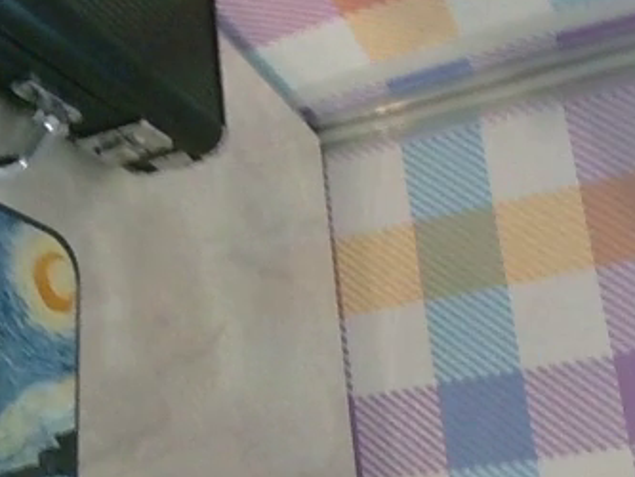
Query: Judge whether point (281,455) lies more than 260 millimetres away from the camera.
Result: yes
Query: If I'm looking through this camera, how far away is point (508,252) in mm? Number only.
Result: 756
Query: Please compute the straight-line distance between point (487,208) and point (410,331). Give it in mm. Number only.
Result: 150
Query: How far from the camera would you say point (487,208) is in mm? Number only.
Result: 777
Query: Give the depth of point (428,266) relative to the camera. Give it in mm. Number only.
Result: 785
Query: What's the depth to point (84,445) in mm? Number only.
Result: 353
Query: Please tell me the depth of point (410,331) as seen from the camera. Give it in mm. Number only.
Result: 772
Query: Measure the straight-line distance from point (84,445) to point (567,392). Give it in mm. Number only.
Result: 494
